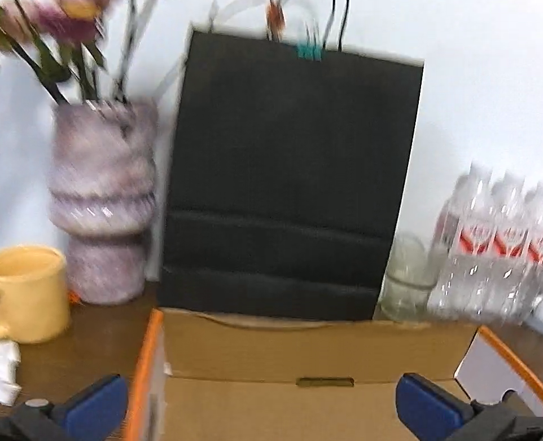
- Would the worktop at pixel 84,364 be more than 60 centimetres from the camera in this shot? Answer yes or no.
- no
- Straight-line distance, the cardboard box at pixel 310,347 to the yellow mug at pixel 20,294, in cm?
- roughly 29.0 centimetres
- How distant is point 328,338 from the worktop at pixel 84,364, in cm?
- roughly 23.8 centimetres
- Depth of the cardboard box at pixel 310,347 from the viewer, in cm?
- roughly 37.7 centimetres
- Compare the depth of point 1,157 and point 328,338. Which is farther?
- point 1,157
